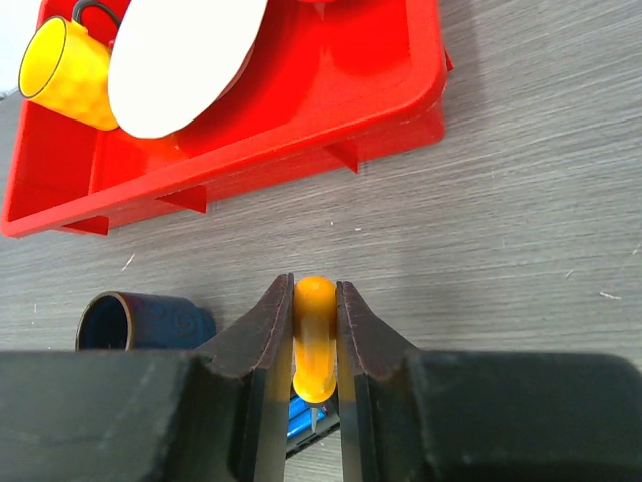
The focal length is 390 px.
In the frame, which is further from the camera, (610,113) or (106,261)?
(106,261)

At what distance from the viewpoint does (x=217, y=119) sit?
1.187ft

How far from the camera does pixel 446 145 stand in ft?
0.806

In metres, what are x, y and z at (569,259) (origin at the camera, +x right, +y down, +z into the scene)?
(0.126, 0.010, 0.199)

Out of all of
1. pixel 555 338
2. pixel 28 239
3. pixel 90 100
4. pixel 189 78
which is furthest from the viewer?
pixel 28 239

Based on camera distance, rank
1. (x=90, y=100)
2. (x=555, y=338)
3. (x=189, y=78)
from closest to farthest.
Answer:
(x=555, y=338)
(x=189, y=78)
(x=90, y=100)

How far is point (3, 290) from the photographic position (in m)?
0.529

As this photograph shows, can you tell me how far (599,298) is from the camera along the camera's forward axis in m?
0.190

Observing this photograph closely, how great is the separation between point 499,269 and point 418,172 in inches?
3.09

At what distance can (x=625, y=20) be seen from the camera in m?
0.210

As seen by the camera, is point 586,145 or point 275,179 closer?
point 586,145

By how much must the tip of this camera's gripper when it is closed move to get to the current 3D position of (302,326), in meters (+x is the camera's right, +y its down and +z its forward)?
(-0.004, 0.012, -0.012)

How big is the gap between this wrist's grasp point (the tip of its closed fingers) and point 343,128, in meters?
0.087

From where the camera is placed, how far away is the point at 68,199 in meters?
0.428

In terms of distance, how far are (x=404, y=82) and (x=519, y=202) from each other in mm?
96

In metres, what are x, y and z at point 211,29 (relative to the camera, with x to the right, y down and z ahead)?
(-0.101, -0.192, 0.354)

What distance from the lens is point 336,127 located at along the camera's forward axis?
0.638 ft

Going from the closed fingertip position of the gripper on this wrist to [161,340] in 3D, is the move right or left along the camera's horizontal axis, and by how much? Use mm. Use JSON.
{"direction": "left", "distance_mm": 106}

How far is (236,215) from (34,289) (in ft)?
1.108

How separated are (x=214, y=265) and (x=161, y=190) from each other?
0.088m

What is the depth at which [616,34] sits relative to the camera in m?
0.210

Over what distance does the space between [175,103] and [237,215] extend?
0.121m

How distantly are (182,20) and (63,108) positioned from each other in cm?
15.1

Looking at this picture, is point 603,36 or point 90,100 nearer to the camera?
point 603,36

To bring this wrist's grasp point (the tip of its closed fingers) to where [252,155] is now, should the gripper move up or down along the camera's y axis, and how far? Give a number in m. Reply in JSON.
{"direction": "up", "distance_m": 0.066}

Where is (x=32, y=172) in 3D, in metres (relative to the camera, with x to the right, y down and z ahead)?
(-0.300, -0.071, 0.402)

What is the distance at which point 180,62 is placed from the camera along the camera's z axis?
37.1 centimetres
